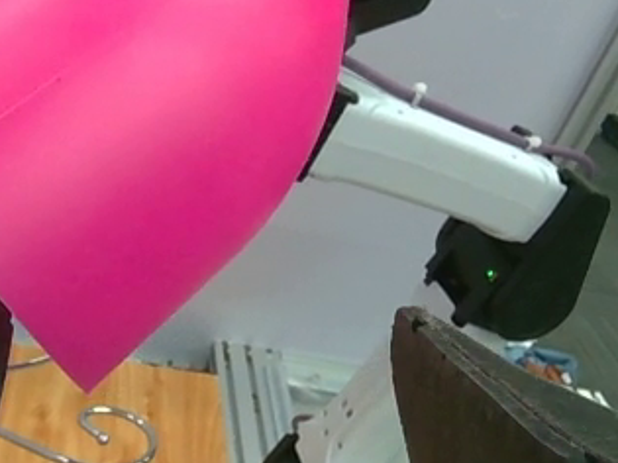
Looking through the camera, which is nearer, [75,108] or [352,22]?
[75,108]

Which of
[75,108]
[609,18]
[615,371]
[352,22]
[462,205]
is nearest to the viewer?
[75,108]

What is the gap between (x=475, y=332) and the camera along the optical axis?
0.56 metres

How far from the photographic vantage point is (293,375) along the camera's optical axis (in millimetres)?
979

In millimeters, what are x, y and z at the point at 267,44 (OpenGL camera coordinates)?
(-8, 36, -147)

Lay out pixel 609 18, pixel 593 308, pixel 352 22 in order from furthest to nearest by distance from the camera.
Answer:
1. pixel 593 308
2. pixel 609 18
3. pixel 352 22

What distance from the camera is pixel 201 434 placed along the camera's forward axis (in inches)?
33.25

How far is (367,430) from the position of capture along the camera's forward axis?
2.020 feet

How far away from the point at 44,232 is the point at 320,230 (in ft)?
2.60

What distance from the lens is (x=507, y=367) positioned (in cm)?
11.2

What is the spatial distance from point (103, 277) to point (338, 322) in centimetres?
87.9

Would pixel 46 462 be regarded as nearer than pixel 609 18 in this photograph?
Yes

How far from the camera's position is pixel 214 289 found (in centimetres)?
93.9

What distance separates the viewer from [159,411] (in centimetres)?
85.0

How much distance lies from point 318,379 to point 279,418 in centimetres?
10.2

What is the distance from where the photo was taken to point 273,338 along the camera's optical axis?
1.00 meters

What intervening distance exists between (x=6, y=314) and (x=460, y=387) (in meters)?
0.08

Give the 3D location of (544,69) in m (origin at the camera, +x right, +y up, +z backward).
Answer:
(0.243, 0.169, -0.836)

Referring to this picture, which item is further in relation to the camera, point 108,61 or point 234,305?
point 234,305

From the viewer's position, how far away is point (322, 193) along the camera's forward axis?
2.900 feet

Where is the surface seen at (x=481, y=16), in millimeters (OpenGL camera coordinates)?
(170, 215, -790)

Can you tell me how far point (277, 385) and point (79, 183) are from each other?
85.3cm

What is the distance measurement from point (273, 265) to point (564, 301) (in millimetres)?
434
